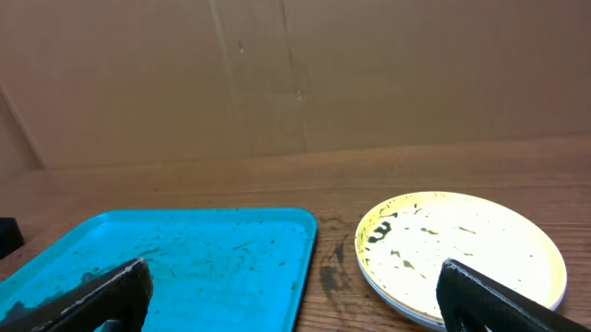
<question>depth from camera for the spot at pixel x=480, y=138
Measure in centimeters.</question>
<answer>55.8 cm.</answer>
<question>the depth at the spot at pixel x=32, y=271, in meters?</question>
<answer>0.423 m.</answer>
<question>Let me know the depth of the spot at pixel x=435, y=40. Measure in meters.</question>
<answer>0.506 m.</answer>
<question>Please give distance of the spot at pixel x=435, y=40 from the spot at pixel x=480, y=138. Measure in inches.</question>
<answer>8.0 in.</answer>
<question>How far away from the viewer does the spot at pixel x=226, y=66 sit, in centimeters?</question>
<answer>61.9 cm.</answer>
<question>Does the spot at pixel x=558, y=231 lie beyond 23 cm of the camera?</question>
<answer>Yes.</answer>
